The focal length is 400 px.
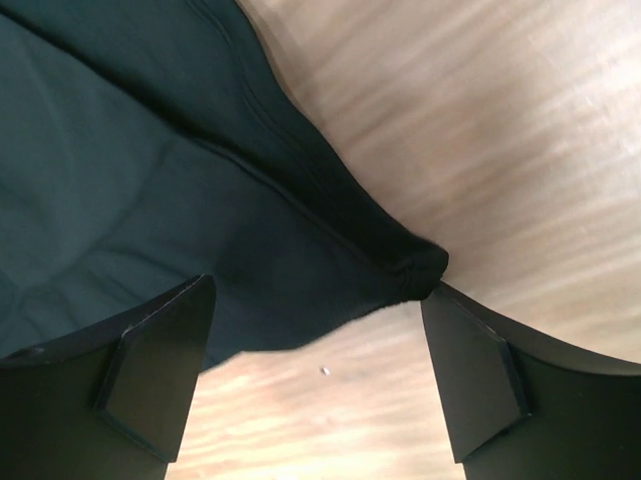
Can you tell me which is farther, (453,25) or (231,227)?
(231,227)

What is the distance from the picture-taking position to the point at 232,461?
0.25 m

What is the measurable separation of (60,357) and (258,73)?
10.6 centimetres

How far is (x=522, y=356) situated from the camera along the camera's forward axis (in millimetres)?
76

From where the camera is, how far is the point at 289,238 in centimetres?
15.7

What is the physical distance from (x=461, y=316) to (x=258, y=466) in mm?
200

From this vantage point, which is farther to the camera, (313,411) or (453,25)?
(313,411)

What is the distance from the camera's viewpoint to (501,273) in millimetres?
139

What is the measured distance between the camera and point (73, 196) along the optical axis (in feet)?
0.63

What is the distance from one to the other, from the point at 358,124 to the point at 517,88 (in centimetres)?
5.0

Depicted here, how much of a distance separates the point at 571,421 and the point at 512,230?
82 millimetres

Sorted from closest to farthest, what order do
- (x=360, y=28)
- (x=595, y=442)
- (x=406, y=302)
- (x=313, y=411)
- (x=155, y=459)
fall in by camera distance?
(x=595, y=442) < (x=155, y=459) < (x=360, y=28) < (x=406, y=302) < (x=313, y=411)

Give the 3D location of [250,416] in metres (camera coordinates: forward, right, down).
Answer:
(0.227, -0.040, 0.102)

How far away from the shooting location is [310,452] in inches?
8.72

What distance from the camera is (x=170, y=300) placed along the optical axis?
113 millimetres

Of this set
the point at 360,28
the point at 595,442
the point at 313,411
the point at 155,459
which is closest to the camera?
the point at 595,442

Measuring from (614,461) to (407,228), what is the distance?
9.7 cm

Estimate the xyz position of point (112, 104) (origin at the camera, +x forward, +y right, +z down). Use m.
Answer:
(0.162, -0.085, -0.056)

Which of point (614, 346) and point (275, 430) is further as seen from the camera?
point (275, 430)

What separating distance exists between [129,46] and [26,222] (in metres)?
0.12

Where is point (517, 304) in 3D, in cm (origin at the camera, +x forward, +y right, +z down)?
(14.1, 7.1, 2.3)

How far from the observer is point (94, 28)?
15.2 cm

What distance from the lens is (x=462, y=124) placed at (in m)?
0.12
